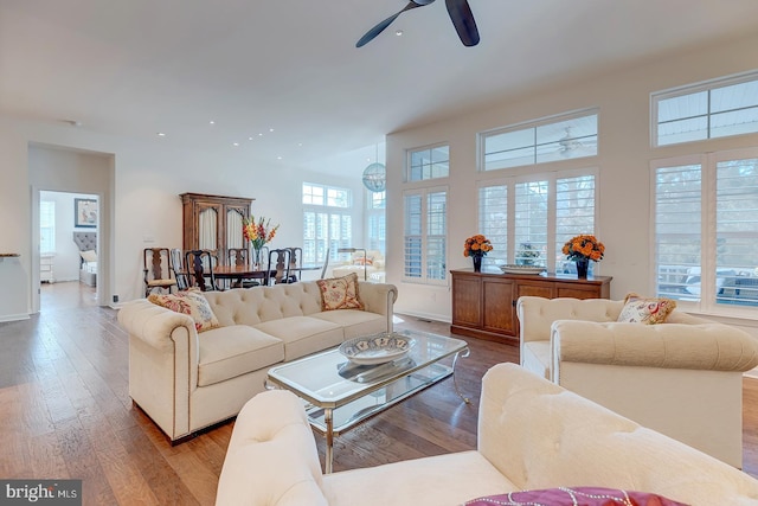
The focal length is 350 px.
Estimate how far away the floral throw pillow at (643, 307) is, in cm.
218.0
